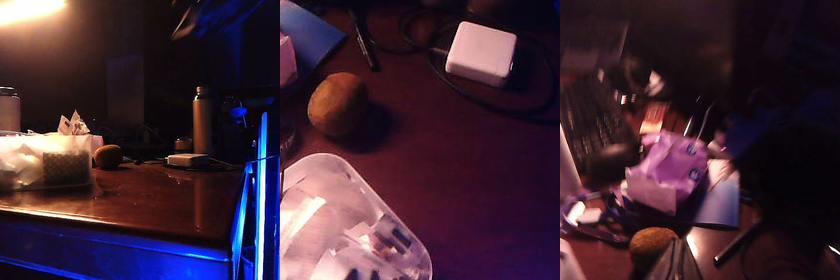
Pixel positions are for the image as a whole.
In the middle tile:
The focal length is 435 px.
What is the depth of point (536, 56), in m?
0.59
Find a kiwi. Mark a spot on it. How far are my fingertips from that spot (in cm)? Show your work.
Where the fingertips would meet: at (362, 277), depth ≈ 9.5 cm
Kiwi: at (337, 104), depth ≈ 44.9 cm
Ahead = object depth − fingertip depth = 44.9 − 9.5 = 35.4 cm
Right of the fingertips ≈ -6.1 cm
Down from the fingertips ≈ -3.6 cm
Total distance = √(ahead² + right² + down²) = √(35.4² + (-6.1)² + (-3.6)²) = 36.1 cm
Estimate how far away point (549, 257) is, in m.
0.42
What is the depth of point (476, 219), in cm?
44.0
